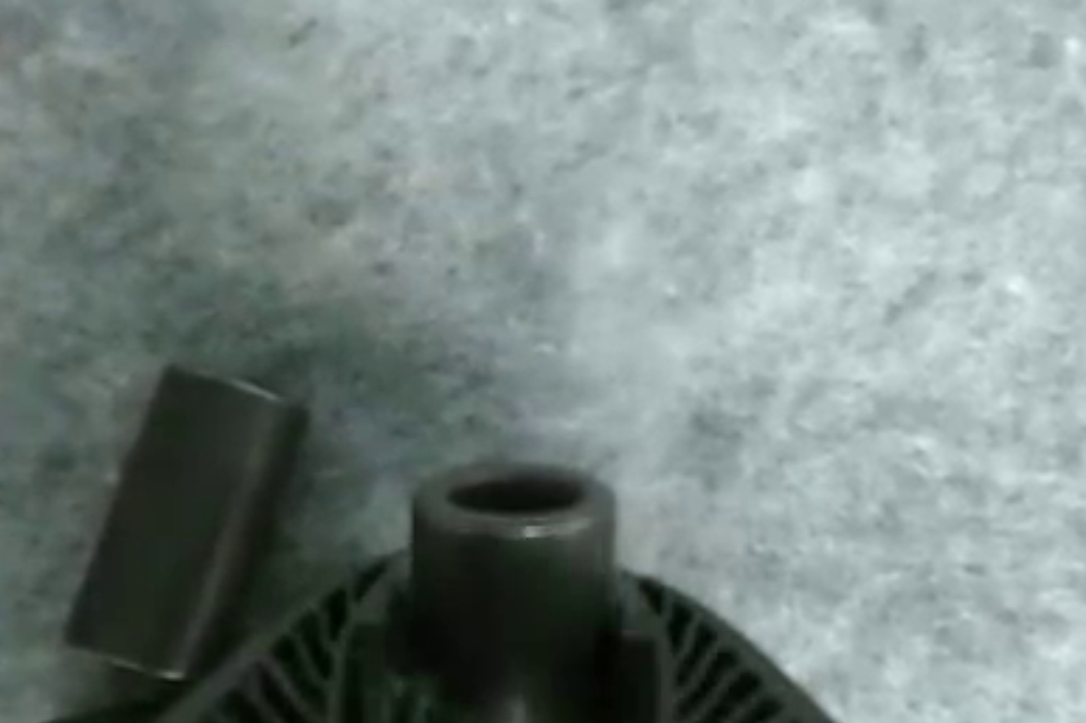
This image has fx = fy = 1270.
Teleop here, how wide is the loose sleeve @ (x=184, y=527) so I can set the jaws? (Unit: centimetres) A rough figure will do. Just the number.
2

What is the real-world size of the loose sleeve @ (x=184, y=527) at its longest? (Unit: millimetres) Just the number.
33

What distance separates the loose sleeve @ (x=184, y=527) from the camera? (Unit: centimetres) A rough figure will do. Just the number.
14

